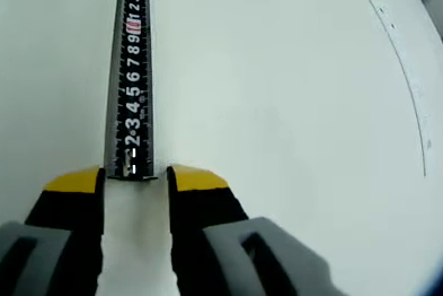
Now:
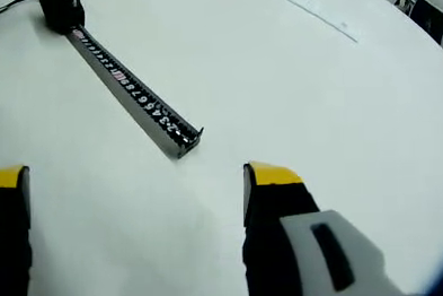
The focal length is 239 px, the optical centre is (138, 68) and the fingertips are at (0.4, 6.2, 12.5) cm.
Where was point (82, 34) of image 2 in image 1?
out of view
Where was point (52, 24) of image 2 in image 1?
out of view
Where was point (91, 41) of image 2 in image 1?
out of view
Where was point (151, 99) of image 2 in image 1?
[142, 84]
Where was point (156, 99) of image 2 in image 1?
[147, 88]
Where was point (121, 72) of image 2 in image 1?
[140, 24]
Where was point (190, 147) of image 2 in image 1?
[133, 179]
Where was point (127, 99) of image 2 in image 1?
[115, 65]
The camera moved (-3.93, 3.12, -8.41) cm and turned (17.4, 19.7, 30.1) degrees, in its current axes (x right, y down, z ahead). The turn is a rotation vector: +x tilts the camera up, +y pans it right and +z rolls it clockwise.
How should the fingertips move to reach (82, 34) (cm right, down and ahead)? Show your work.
Same point in image 1: out of view, so can't triangulate
Estimated depth ≈ 30.3 cm
Right of the camera ≈ -7.3 cm
Down from the camera ≈ -4.5 cm
Offset = (right, down, depth) − fingertips = (-7.3, -4.5, 30.3) − (0.4, 6.2, 12.5) = (-7.7, -10.7, 17.8) cm
Between the fingers? no
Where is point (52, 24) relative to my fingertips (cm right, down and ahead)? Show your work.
Same point in image 1: out of view, so can't triangulate
Estimated depth ≈ 32.2 cm
Right of the camera ≈ -12.3 cm
Down from the camera ≈ -6.4 cm
Offset = (right, down, depth) − fingertips = (-12.3, -6.4, 32.2) − (0.4, 6.2, 12.5) = (-12.7, -12.6, 19.7) cm
Between the fingers? no
